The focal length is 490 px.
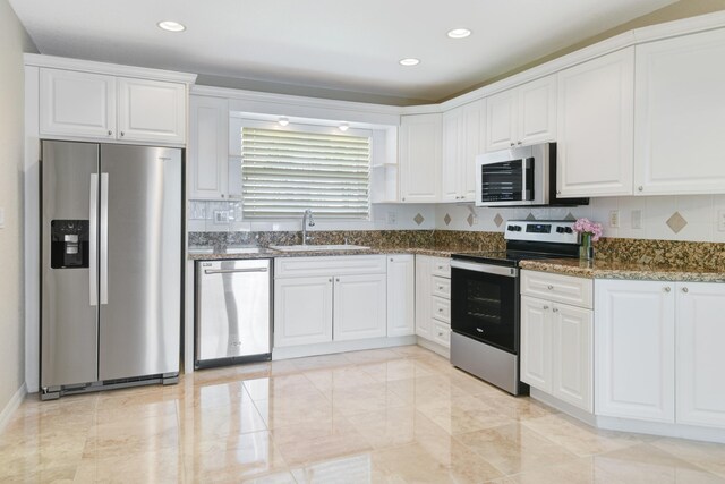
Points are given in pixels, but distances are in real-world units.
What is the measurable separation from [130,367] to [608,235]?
3.34 m

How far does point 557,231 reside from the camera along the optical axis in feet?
11.4

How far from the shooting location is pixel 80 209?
3.12 metres

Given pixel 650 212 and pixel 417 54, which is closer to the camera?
pixel 650 212

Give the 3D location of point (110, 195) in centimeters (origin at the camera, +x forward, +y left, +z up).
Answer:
(317, 165, 30)

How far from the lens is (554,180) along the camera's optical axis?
10.9 ft

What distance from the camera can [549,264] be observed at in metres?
2.92

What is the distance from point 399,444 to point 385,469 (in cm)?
27

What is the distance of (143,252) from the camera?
10.8 feet

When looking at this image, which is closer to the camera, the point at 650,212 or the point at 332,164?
the point at 650,212

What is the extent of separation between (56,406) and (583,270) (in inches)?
128

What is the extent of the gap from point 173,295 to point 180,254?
0.29 metres

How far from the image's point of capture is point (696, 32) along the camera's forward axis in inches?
101

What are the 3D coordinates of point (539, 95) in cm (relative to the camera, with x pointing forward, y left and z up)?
(342, -125, 103)

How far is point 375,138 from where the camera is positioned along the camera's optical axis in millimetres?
4891

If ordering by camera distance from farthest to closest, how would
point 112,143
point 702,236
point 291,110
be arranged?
point 291,110 > point 112,143 > point 702,236

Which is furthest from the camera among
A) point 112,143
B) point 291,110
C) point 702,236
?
point 291,110

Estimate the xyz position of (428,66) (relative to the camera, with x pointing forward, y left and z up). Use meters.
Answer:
(4.01, -0.55, 1.45)

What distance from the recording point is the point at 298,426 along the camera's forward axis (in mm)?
2713

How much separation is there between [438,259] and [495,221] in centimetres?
66

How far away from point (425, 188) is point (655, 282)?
240cm

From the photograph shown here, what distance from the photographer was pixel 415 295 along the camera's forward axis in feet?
14.4

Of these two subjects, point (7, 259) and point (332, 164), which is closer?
point (7, 259)
